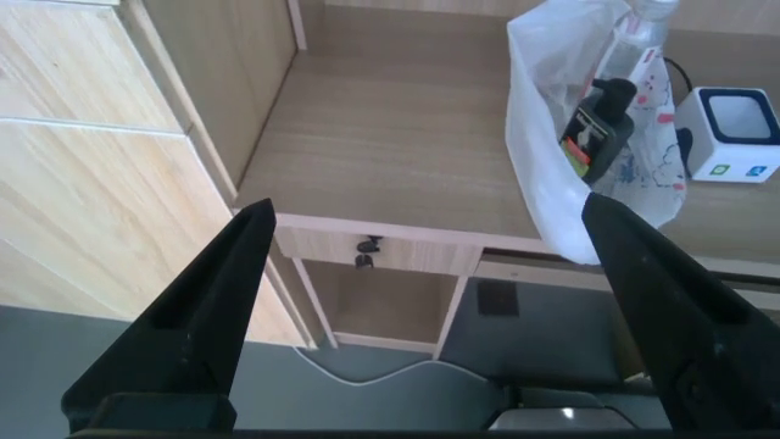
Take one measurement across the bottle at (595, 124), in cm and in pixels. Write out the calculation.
True span: about 6.6 cm
Edges: (576, 112), (625, 143)
Span in the image = sqrt((625 - 576)^2 + (143 - 112)^2) = 58 px
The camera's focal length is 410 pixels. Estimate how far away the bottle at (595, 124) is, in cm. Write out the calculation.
Distance from the camera = focal length * true span / span in the image = 410 * 6.6 / 58 = 46.7 cm
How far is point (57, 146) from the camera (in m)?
0.455
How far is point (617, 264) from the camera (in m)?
0.111
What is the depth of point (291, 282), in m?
0.797
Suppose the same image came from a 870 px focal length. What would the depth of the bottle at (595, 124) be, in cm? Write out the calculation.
Distance from the camera = focal length * true span / span in the image = 870 * 6.6 / 58 = 99.0 cm
